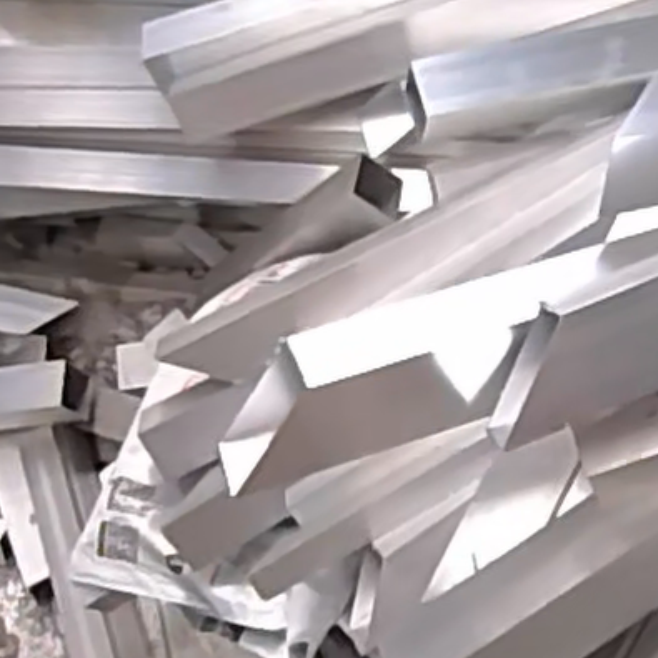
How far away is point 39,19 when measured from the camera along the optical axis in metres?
1.22

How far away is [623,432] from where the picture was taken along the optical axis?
56.1cm

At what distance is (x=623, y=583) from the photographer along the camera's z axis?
2.003ft

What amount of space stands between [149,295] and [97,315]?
6.2cm

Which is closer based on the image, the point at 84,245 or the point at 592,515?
the point at 592,515

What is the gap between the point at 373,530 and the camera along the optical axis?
2.663 ft

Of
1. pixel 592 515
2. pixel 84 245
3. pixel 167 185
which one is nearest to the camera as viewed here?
pixel 592 515

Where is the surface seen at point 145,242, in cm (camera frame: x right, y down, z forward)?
(-20.9, -9.9, 135.1)

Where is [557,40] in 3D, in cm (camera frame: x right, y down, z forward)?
(18.8, -23.6, 92.6)

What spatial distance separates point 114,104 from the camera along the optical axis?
114.9cm

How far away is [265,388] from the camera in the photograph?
59.9cm

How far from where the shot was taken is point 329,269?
3.115 ft

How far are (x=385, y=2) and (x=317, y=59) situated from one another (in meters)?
0.08

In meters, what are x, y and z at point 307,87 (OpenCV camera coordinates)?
(-0.018, -0.217, 1.039)

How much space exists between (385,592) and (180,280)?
2.064 ft

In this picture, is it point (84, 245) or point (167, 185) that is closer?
point (167, 185)

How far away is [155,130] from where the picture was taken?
1148mm

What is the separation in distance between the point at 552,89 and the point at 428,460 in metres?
0.33

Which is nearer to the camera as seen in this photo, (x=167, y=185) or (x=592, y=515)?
(x=592, y=515)

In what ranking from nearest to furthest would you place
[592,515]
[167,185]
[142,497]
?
[592,515], [142,497], [167,185]

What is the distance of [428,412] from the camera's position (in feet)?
1.85

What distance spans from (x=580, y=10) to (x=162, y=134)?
1.392 feet

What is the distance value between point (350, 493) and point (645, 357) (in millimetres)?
358
